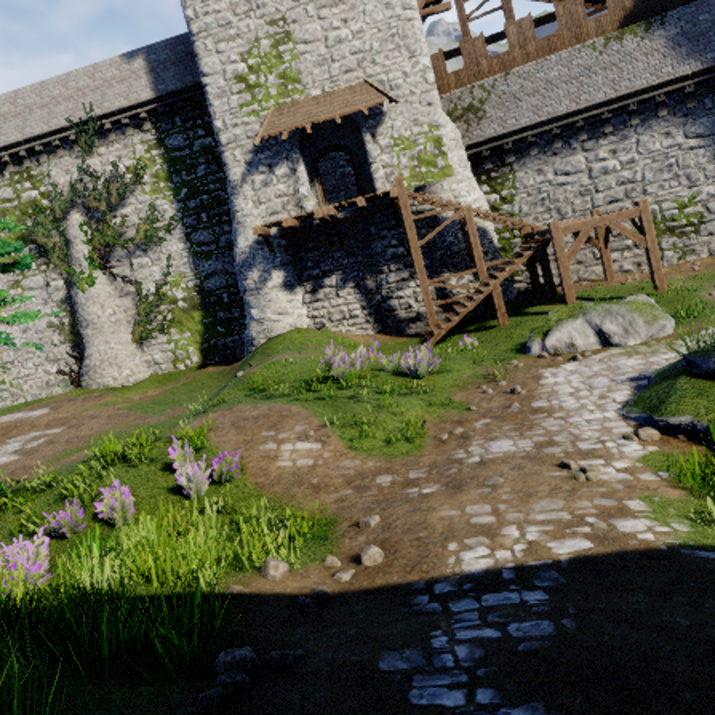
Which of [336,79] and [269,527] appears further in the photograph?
[336,79]

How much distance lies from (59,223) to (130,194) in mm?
4165

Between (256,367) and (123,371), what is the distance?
11687 mm

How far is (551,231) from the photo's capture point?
18023mm

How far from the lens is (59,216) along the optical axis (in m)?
25.4

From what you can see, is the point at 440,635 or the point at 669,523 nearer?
the point at 440,635

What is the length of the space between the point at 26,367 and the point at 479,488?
2830 centimetres

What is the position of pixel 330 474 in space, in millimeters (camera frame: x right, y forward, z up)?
(-520, 9439, -2055)

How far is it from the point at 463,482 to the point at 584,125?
20.0m

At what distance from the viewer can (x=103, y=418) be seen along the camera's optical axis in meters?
20.7

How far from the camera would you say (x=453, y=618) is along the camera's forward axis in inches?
180

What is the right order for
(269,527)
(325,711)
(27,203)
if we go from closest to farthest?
(325,711) < (269,527) < (27,203)

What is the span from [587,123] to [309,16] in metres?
12.9

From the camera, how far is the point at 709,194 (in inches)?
849

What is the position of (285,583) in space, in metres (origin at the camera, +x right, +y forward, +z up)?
(-0.80, 5.76, -2.41)

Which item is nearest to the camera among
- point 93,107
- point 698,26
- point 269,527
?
point 269,527

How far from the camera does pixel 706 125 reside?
21.0m

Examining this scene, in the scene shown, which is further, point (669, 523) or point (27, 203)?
point (27, 203)

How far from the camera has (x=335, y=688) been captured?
351 centimetres

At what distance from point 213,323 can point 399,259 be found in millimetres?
10597

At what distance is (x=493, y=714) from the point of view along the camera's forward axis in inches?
121

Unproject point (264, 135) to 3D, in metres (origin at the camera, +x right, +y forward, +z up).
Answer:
(-3.99, 20.82, 9.53)

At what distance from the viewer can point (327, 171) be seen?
2941cm
